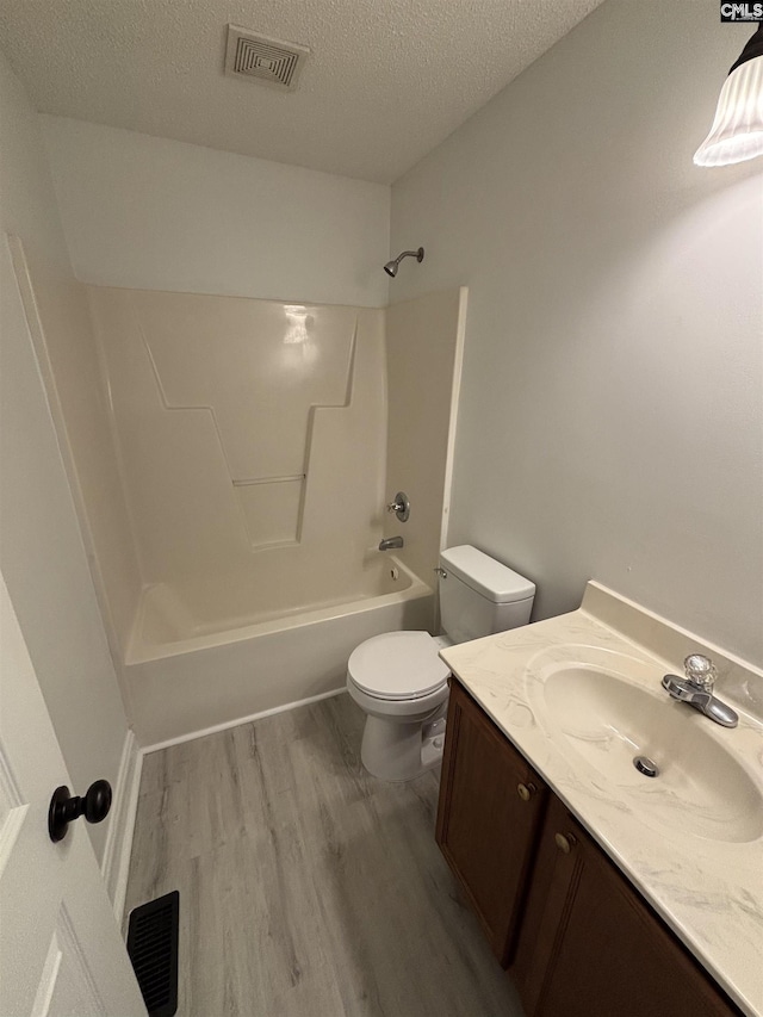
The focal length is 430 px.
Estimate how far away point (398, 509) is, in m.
2.318
